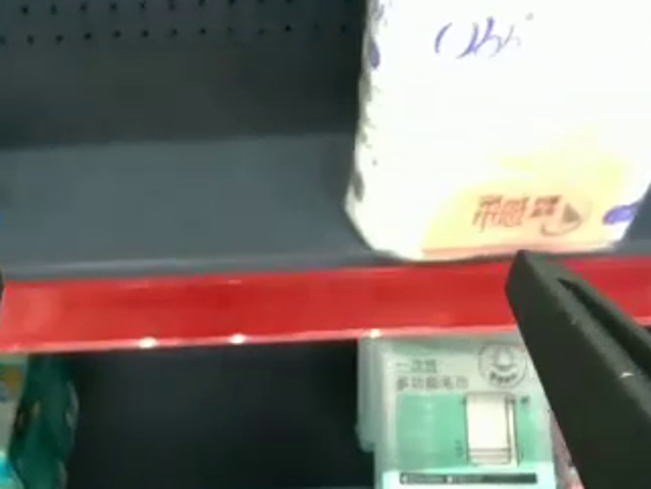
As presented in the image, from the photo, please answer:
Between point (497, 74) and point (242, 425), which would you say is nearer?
point (497, 74)

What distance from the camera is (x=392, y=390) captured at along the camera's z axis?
2.199 ft

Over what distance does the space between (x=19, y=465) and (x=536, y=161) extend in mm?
431

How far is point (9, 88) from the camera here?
47.6cm

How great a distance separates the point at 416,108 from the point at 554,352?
216 mm

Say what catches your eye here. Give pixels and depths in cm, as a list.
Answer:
- shelf (169, 305): 34.3 cm
- white tissue pack (534, 86): 32.2 cm

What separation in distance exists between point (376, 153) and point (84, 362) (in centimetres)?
52.3

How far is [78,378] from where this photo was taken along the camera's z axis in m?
0.72

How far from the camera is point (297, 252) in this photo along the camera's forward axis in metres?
0.36

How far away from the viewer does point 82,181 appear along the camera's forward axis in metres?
0.40

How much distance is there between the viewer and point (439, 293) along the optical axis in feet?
1.23

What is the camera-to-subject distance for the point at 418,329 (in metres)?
0.38

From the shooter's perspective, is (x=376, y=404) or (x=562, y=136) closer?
(x=562, y=136)

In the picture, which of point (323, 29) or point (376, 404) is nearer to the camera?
point (323, 29)

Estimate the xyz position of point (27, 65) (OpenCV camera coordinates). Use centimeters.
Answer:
(-23.8, -14.4, 50.4)

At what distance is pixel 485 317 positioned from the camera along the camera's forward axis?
38.6cm

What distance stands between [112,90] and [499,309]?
0.31m

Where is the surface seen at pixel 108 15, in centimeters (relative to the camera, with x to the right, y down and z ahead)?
(-17.4, -18.3, 51.7)
